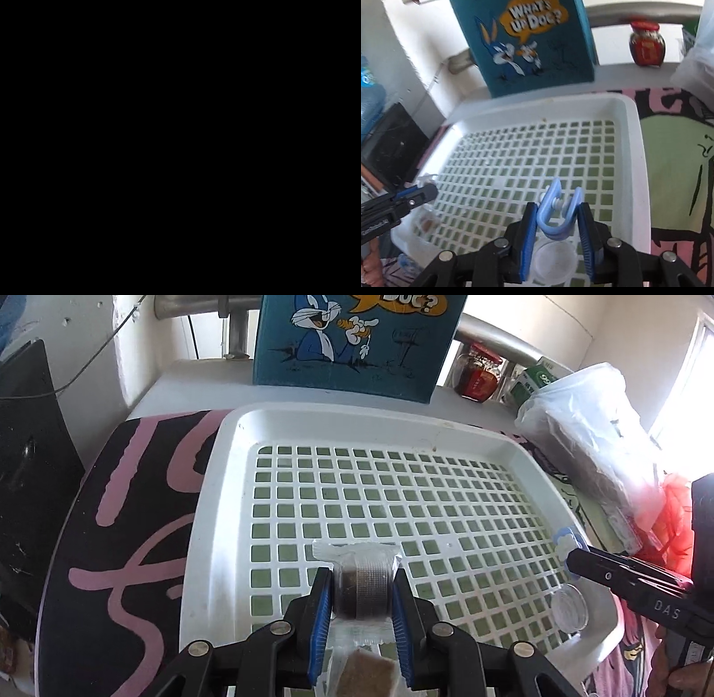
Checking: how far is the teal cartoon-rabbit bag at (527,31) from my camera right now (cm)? 33.0cm
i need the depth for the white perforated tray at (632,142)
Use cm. 15.7cm
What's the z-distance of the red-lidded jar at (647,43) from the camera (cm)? 29.1cm
